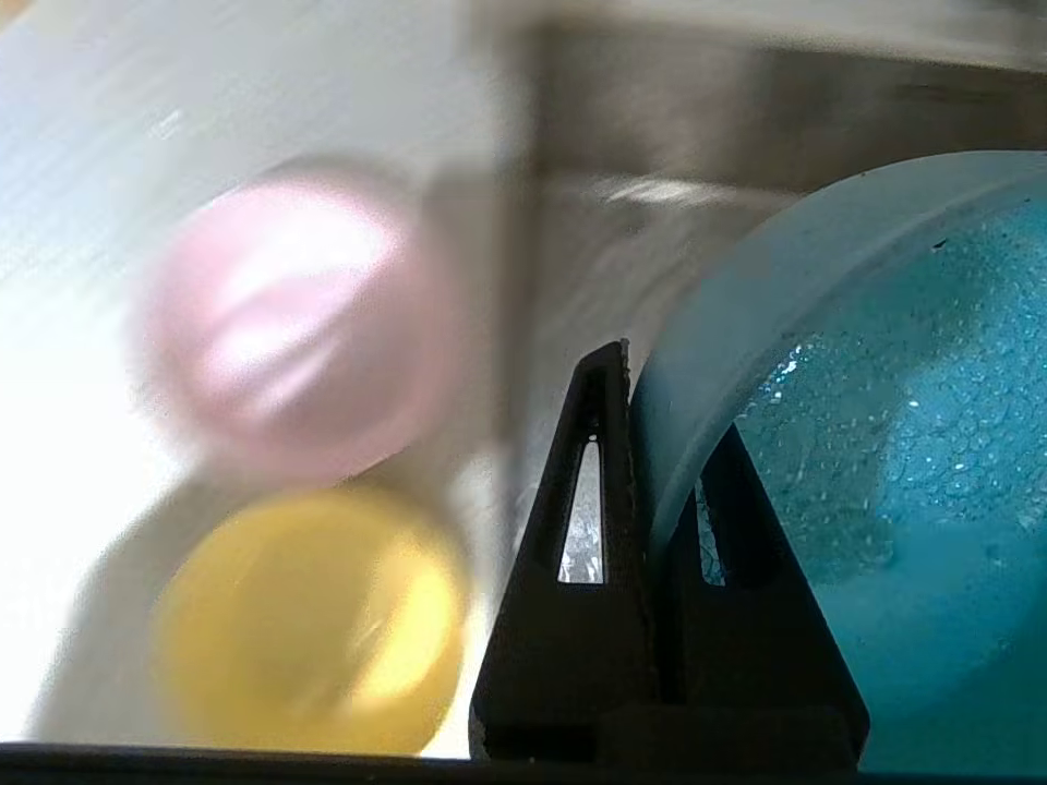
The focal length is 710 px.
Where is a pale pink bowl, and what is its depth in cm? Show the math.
Position in the image: (302, 303)
Edges: (152, 341), (458, 320)
Size in the image = sqrt((458 - 152)^2 + (341 - 320)^2) = 307 px
Actual size: about 14.6 cm
Depth = focal length * actual size / size in the image = 710 * 14.6 / 307 = 33.8 cm
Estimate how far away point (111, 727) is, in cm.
33.1
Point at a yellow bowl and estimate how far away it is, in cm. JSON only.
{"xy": [312, 603], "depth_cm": 34.2}
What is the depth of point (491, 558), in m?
0.35
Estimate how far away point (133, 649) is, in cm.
33.4
